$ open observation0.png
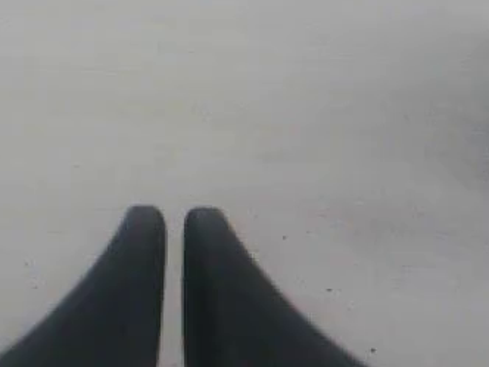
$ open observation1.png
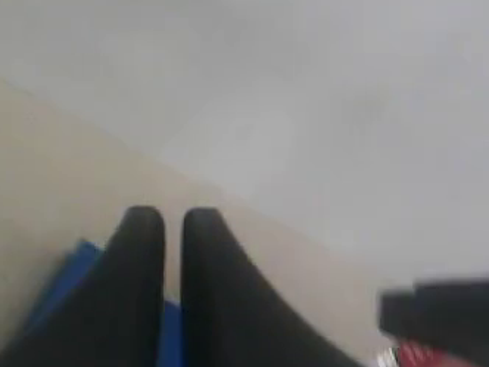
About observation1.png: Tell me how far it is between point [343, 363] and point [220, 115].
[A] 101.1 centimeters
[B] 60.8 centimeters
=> [B]
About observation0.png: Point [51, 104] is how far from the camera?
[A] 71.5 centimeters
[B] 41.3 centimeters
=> [B]
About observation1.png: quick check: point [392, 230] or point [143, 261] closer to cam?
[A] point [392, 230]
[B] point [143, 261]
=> [B]
